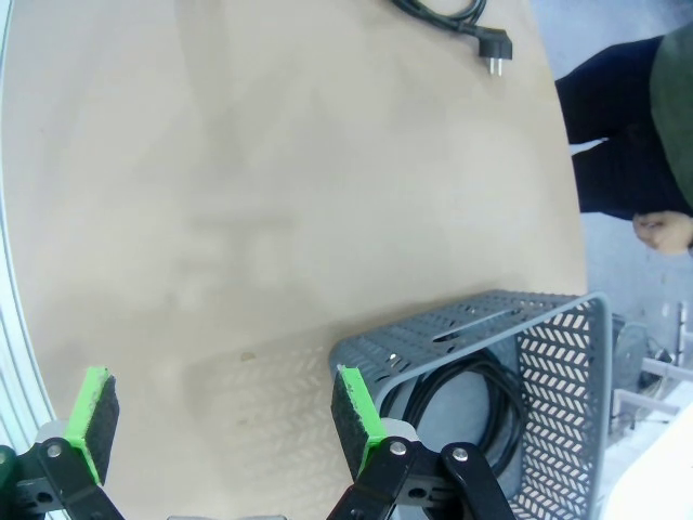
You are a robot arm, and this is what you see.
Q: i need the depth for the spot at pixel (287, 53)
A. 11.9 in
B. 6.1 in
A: A
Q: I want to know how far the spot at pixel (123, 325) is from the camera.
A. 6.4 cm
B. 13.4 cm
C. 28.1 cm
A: C
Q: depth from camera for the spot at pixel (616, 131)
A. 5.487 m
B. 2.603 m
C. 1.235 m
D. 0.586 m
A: D
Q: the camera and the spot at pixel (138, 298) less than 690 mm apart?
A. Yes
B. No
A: A
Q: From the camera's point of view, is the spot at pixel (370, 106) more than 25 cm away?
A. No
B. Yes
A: B
